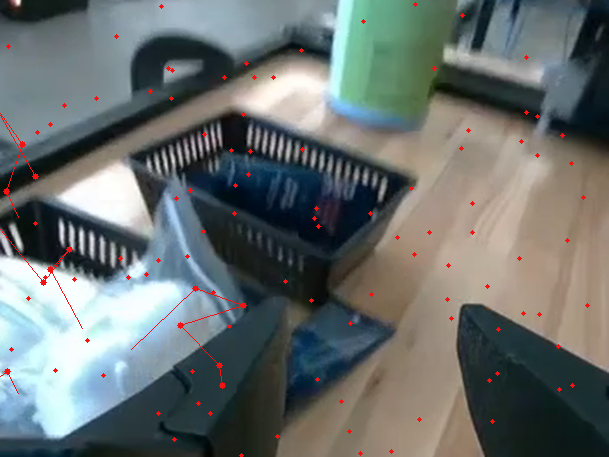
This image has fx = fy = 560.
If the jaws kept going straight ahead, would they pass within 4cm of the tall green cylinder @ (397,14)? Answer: no
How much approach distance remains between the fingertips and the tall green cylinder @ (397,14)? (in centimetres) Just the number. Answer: 41.9
